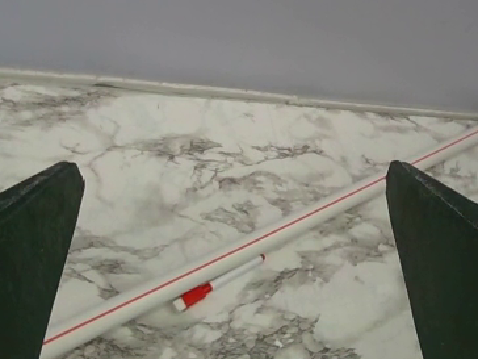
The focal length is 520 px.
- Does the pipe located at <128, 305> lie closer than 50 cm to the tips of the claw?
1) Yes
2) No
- 1) Yes
